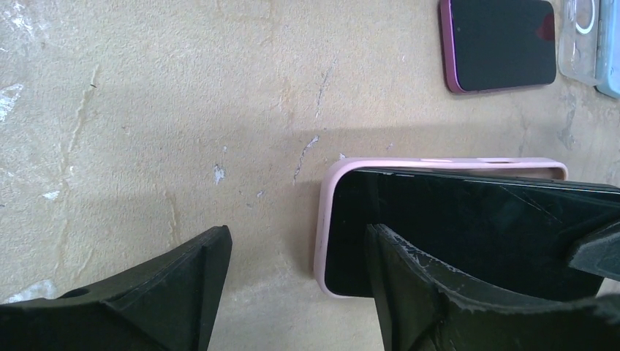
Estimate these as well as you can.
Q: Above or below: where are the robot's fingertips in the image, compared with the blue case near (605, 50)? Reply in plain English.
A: The robot's fingertips appear below the blue case near (605, 50) in the image.
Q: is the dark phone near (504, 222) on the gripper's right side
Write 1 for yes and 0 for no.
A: 1
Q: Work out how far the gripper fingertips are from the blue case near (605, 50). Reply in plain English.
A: 393mm in a straight line.
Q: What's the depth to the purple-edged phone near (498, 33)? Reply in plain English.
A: It's 236mm away.
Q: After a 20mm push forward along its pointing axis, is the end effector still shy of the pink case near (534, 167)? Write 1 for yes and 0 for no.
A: 1
